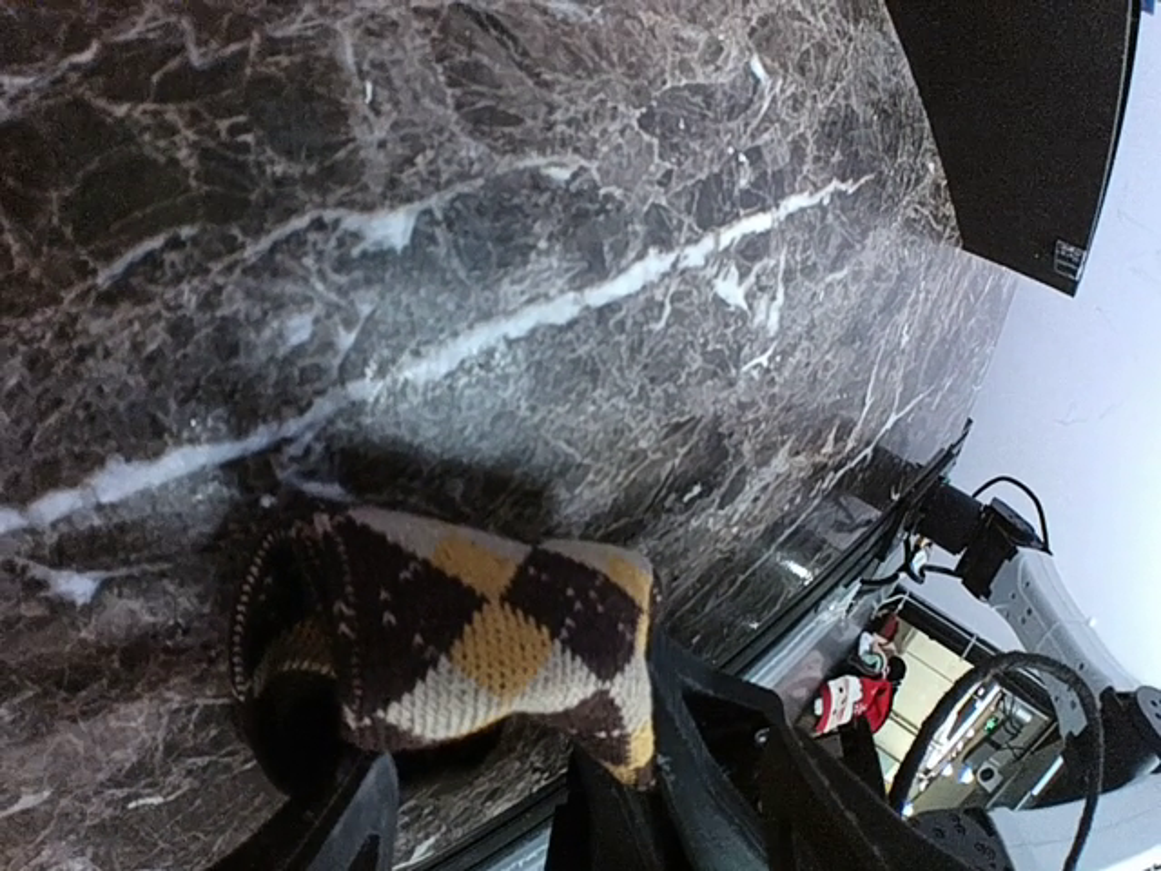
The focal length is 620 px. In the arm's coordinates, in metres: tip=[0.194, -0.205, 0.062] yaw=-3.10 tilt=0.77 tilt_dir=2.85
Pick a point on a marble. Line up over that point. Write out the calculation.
Marble: at (537, 267)
Where the gripper would land: (555, 744)
Error right in the picture ≈ 0.037 m (as if seen from straight overhead; perspective puts the point's pixel left of the landing spot)
Error up in the picture ≈ 0.058 m
Picture right, in the arm's axes = (cos(yaw), sin(yaw)) = (cos(-3.10), sin(-3.10)) = (-0.999, -0.042)
Picture up, in the arm's axes = (-sin(yaw), cos(yaw)) = (0.042, -0.999)
Move = error right · picture right + error up · picture up = 0.037 · (-0.999, -0.042) + 0.058 · (0.042, -0.999) = (-0.035, -0.059) m
Goal = tip + move = (0.194, -0.205) + (-0.035, -0.059) = (0.159, -0.264) m
Distance to move = √((-0.035)² + (-0.059)²) = 0.069 m
Already lined up (within 0.02 m)? 0.069 ≥ 0.02, so no
